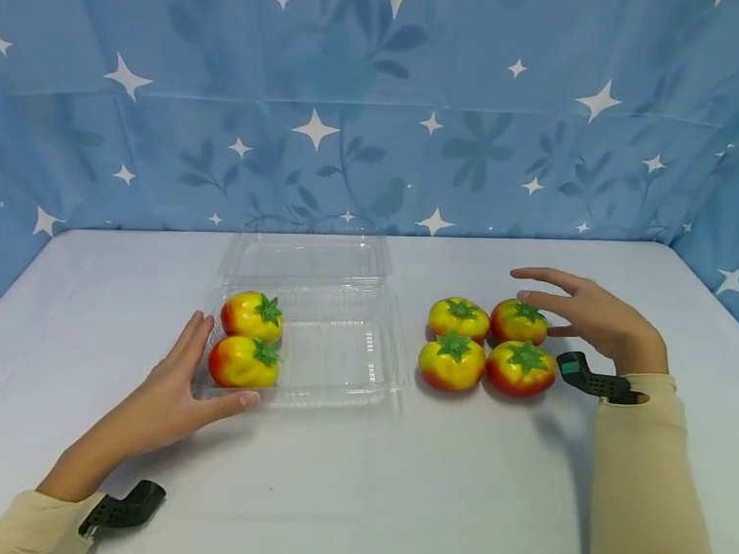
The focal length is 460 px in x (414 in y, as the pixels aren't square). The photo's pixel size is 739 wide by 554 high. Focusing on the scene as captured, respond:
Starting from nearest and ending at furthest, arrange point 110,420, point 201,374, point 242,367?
1. point 110,420
2. point 242,367
3. point 201,374

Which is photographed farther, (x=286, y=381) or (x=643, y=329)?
(x=286, y=381)

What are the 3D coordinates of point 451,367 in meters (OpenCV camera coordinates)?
(0.088, 0.108, 0.491)

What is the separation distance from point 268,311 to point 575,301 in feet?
1.10

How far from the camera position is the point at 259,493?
0.43m

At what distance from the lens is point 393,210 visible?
2.379 ft

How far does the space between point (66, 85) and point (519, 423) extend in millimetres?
697

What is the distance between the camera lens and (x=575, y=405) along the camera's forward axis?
0.52 meters

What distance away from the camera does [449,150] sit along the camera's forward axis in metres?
0.65

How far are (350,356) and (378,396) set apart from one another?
6.9 cm

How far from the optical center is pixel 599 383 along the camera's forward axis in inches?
16.26

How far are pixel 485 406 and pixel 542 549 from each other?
6.12 inches

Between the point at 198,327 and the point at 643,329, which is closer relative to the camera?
the point at 643,329

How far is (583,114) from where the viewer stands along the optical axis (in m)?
0.61

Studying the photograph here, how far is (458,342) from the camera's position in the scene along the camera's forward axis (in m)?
0.51

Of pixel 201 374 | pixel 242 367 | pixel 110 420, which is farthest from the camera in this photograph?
pixel 201 374

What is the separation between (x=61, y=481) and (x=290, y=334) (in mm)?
280

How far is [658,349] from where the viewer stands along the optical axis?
1.347ft

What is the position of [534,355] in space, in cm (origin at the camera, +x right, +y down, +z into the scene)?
(18.2, 9.6, 49.8)

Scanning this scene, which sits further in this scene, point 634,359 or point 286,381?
point 286,381

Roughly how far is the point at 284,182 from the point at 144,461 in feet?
1.42

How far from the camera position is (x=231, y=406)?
43.6cm

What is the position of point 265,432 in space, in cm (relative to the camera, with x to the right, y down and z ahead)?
(-10.8, 18.0, 48.1)
